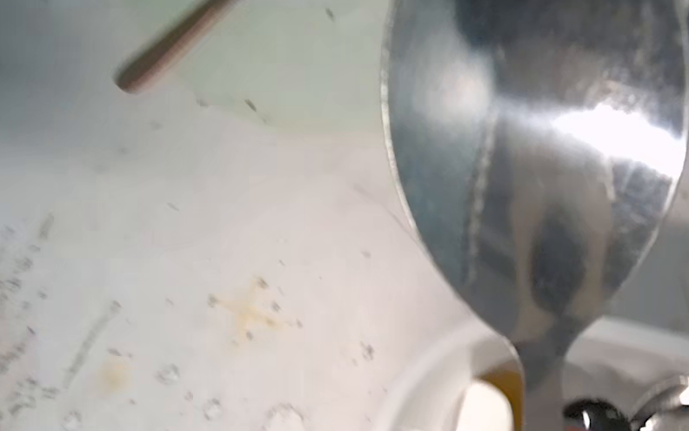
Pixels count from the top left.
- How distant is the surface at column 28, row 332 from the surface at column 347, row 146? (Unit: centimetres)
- 16.2 cm.
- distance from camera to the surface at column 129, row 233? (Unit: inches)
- 11.7 in.
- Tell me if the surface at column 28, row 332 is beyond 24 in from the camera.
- No.
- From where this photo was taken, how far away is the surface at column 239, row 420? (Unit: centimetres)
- 26.1 cm.
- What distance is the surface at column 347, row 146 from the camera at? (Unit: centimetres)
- 26.7 cm.
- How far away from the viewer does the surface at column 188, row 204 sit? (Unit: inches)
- 11.4 in.
